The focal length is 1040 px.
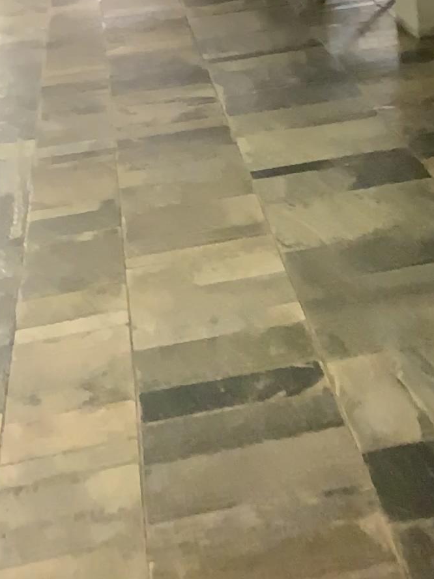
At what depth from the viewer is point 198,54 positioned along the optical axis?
4.80 meters

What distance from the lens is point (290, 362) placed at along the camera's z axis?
2508 millimetres

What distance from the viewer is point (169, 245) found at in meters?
3.13

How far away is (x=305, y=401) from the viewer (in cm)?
236

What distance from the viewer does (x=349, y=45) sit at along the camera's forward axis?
4.69 m

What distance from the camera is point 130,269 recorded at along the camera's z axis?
303cm

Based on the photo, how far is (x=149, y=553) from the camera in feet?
6.58

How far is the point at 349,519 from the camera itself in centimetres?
200

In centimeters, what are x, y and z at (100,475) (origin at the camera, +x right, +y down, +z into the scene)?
(-24, 39, 224)

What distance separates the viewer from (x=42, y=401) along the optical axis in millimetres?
2501

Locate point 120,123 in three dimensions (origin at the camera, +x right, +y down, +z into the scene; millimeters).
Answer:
(-387, -665, 4147)

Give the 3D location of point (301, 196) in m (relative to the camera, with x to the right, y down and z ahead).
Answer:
(0.27, -0.30, 3.33)
